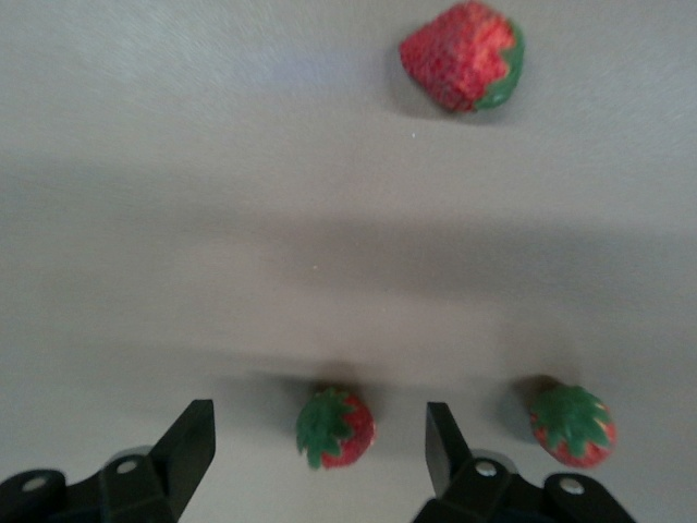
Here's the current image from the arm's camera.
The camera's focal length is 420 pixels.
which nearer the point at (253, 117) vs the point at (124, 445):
the point at (253, 117)
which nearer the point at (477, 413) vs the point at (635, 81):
the point at (635, 81)
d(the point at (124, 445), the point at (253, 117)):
16.5 centimeters
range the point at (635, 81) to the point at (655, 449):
16.1 centimeters
